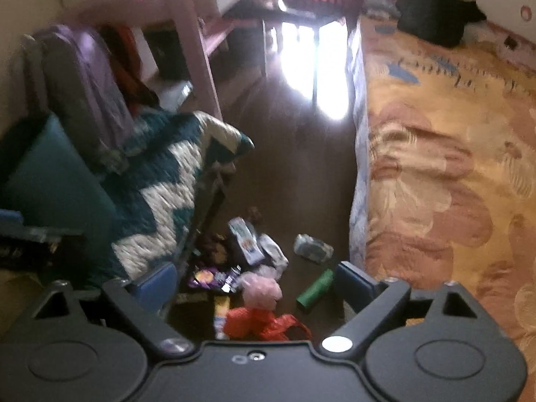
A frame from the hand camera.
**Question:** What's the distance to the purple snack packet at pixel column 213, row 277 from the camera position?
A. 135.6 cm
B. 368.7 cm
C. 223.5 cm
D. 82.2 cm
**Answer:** D.

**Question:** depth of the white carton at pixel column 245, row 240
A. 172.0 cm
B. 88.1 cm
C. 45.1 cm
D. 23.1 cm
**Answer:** B.

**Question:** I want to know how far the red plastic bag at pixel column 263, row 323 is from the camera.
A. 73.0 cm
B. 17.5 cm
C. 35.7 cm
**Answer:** A.

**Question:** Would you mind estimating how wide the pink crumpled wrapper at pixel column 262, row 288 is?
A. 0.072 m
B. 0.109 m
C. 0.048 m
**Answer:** B.

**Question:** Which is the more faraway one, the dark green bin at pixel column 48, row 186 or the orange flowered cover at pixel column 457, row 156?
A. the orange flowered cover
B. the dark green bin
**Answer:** A.

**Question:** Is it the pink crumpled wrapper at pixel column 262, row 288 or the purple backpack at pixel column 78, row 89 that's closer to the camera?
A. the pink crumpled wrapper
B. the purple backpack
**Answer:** B.

